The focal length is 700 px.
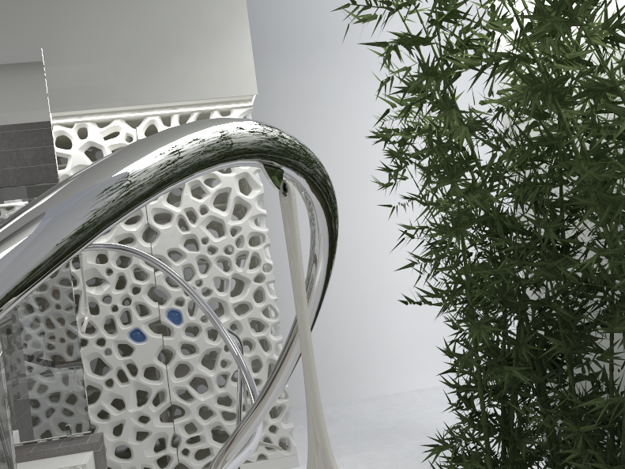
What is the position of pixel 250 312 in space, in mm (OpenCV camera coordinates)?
(-533, 668, 5955)

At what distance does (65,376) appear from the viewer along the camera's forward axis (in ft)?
11.6

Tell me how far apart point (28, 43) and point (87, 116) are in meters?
0.70

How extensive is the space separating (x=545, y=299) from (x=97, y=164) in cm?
290

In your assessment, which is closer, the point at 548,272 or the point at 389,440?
the point at 548,272

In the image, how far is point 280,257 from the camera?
8.30 meters

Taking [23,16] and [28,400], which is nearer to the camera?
[28,400]

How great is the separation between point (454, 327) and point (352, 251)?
376 centimetres

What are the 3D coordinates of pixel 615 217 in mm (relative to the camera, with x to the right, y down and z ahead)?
(1021, -55, 2373)

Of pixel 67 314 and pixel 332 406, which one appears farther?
pixel 332 406

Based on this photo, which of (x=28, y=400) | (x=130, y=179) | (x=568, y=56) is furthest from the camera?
(x=28, y=400)

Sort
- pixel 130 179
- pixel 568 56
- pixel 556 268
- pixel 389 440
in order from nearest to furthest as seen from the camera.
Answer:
pixel 130 179 → pixel 568 56 → pixel 556 268 → pixel 389 440

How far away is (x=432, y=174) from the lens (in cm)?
328

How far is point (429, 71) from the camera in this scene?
2.89 meters

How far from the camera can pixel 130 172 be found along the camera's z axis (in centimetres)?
65

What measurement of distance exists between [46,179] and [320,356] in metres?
5.26

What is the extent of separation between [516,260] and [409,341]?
538 centimetres

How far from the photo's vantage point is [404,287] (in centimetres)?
854

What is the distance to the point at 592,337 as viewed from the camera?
316 centimetres

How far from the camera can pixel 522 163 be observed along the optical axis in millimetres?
3628

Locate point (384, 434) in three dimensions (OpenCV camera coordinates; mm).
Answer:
(686, 1907, 6631)

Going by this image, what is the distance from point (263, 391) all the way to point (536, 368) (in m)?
1.90

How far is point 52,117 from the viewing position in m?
5.71
